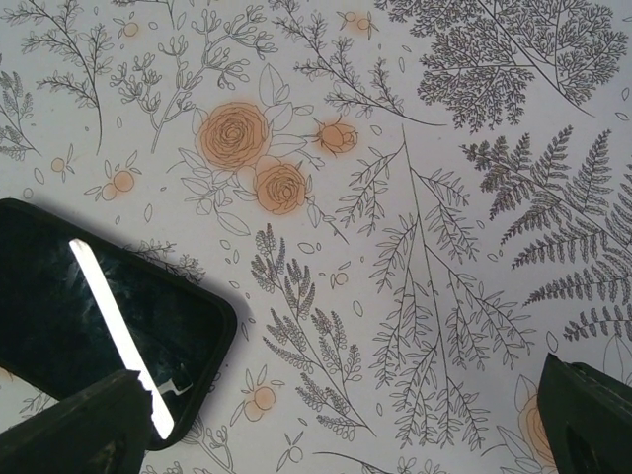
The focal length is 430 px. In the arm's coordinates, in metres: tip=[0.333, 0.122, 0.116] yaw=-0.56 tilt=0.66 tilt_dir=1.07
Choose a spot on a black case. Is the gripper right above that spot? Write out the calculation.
Black case: pixel (18, 206)
Going straight down, the gripper lands at: (367, 361)
Gap right in the image ≈ -0.181 m
Gap up in the image ≈ 0.079 m
Image right, in the arm's axes = (cos(yaw), sin(yaw)) = (cos(-0.56), sin(-0.56)) = (0.847, -0.531)
Image up, in the arm's axes = (-sin(yaw), cos(yaw)) = (0.531, 0.847)
Move = gap right × image right + gap up × image up = -0.181 × (0.847, -0.531) + 0.079 × (0.531, 0.847) = (-0.111, 0.163) m
Target = tip + move = (0.333, 0.122) + (-0.111, 0.163) = (0.222, 0.285) m
Distance to move = √((-0.111)² + 0.163²) = 0.197 m
Lined up (within 0.02 m)? 0.197 ≥ 0.02, so no
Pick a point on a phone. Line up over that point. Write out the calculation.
Phone: pixel (67, 310)
Going straight down, the gripper lands at: (367, 361)
Gap right in the image ≈ -0.147 m
Gap up in the image ≈ 0.024 m
Image right, in the arm's axes = (cos(yaw), sin(yaw)) = (cos(-0.56), sin(-0.56)) = (0.847, -0.531)
Image up, in the arm's axes = (-sin(yaw), cos(yaw)) = (0.531, 0.847)
Move = gap right × image right + gap up × image up = -0.147 × (0.847, -0.531) + 0.024 × (0.531, 0.847) = (-0.112, 0.098) m
Target = tip + move = (0.333, 0.122) + (-0.112, 0.098) = (0.221, 0.220) m
Distance to move = √((-0.112)² + 0.098²) = 0.149 m
Already lined up (within 0.02 m)? 0.149 ≥ 0.02, so no
